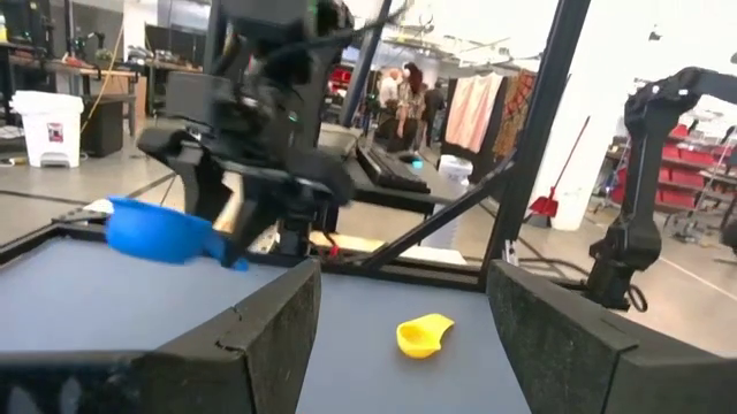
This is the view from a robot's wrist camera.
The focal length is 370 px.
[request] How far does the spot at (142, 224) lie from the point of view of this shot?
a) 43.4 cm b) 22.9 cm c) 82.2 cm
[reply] b)
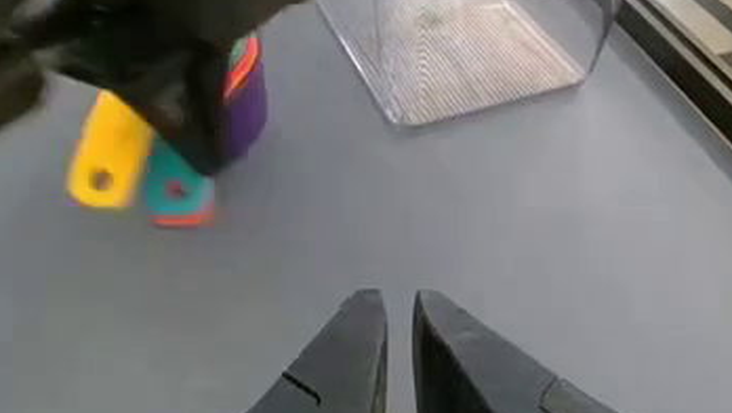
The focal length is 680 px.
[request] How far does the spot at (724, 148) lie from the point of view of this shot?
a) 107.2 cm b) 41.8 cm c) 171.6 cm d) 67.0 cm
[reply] b)
